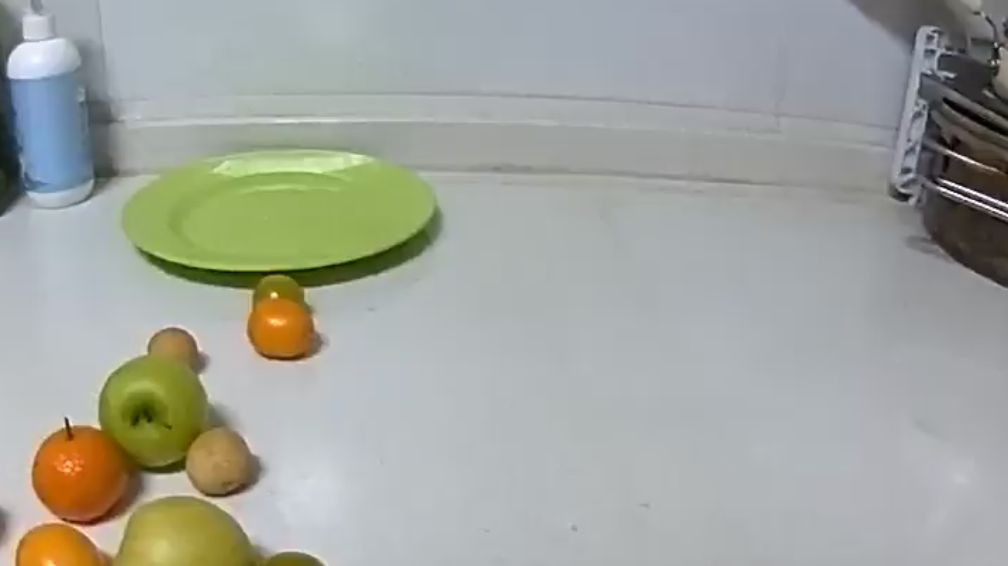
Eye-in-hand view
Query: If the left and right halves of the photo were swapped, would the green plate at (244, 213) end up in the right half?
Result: yes
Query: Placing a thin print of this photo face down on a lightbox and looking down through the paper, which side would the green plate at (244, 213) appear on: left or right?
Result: right
